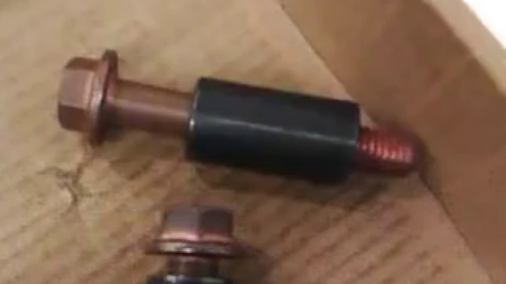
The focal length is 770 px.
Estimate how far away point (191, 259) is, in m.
0.145
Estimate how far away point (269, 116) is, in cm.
15.3
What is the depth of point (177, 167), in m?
0.166
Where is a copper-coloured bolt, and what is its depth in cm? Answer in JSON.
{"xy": [233, 124], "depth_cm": 15.3}
